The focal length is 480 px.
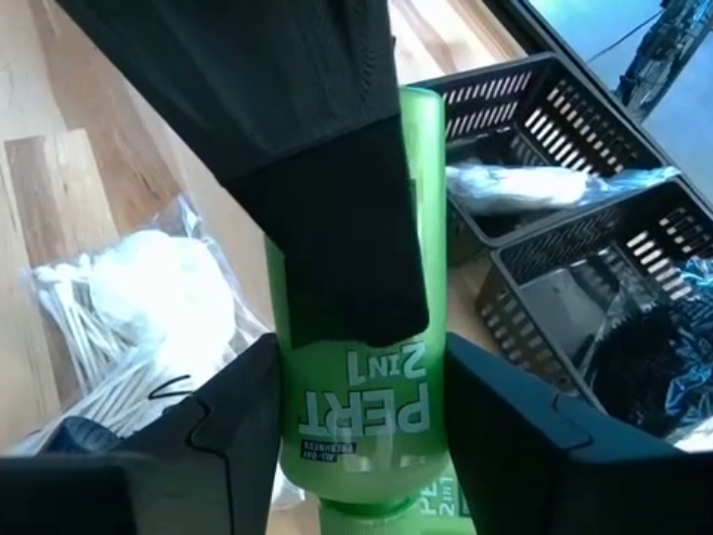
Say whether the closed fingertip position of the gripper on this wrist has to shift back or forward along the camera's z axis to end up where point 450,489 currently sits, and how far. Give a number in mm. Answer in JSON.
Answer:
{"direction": "forward", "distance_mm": 96}

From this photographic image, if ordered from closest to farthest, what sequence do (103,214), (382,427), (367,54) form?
(367,54), (382,427), (103,214)

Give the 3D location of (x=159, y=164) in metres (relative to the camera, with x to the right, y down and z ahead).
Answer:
(-0.116, -0.061, 0.275)

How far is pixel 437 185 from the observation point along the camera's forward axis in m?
0.088

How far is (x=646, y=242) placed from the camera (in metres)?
0.323

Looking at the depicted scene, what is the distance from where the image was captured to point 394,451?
86mm

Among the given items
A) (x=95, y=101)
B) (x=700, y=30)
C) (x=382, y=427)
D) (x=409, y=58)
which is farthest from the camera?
(x=700, y=30)

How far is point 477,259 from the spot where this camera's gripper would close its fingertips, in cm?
15.6

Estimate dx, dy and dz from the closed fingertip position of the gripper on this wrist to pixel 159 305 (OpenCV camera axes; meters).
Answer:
(-0.090, -0.002, 0.100)

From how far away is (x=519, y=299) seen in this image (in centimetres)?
23.5

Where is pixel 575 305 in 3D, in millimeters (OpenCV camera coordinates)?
(133, 23, 303)

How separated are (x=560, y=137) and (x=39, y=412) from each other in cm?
35.5

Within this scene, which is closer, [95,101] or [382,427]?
[382,427]

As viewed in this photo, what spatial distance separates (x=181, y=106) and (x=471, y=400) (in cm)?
6.5

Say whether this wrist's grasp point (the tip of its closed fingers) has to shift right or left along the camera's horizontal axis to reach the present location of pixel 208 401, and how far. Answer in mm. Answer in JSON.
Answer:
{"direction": "left", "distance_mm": 24}

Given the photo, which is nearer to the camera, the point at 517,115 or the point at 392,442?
the point at 392,442

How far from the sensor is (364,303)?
0.080m

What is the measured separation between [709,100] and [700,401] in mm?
2455

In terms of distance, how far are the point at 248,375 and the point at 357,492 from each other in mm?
30

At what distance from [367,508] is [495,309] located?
185 mm

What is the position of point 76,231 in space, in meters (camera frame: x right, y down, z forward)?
(-0.147, -0.019, 0.241)

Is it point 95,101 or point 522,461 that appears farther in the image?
point 95,101

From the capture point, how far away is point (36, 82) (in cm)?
28.0

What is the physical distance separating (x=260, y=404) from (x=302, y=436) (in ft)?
0.055

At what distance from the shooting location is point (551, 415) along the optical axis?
0.069 meters

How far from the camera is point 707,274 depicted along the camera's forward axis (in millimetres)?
264

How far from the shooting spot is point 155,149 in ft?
0.917
